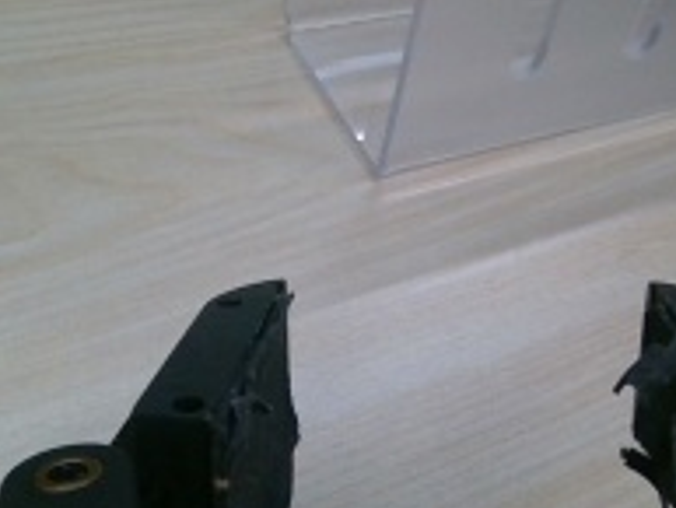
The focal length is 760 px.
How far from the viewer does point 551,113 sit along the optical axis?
215 mm

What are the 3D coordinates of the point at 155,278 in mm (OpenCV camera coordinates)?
(-40, 6, 174)

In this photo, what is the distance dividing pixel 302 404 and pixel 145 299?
43 mm

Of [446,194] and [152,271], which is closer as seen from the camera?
[152,271]

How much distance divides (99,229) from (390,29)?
0.383ft

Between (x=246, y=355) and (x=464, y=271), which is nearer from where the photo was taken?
(x=246, y=355)

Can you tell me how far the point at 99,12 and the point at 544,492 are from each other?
184mm

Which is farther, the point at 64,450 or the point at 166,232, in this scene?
the point at 166,232

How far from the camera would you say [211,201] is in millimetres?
192

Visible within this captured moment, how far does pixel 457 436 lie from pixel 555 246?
6.5 centimetres

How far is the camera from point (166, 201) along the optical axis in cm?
18.9

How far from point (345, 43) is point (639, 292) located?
11.6 cm

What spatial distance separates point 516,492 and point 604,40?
0.391 ft

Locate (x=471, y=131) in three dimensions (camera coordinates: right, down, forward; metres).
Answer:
(0.036, -0.033, 0.205)

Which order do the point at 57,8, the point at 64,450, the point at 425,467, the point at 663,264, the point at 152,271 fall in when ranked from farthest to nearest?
the point at 57,8, the point at 663,264, the point at 152,271, the point at 425,467, the point at 64,450

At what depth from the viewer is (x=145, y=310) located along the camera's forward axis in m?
0.168

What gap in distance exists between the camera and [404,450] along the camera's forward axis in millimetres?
154

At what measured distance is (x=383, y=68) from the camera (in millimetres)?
233

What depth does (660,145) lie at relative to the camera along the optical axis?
9.13 inches

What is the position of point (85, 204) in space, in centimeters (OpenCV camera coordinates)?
(-5.9, -1.1, 18.5)

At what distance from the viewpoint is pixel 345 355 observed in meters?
0.167

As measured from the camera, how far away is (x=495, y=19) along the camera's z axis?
174 millimetres

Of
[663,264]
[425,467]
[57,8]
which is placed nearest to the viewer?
[425,467]
